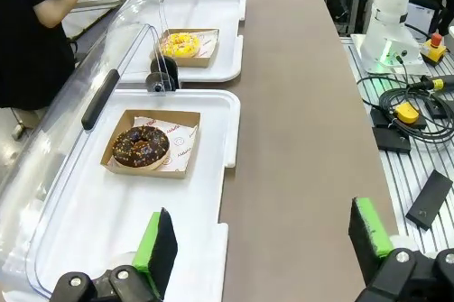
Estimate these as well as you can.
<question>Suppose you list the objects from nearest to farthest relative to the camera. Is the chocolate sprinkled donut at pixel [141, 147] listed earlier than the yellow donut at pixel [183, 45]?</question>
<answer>yes</answer>
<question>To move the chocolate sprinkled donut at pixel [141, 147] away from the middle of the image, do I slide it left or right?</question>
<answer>left</answer>
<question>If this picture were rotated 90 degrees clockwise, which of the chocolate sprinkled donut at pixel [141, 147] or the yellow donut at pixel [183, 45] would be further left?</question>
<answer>the chocolate sprinkled donut</answer>
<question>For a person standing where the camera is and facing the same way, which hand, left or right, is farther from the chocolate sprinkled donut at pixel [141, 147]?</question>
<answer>right</answer>
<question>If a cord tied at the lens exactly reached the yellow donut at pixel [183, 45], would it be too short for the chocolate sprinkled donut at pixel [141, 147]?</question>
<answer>no</answer>
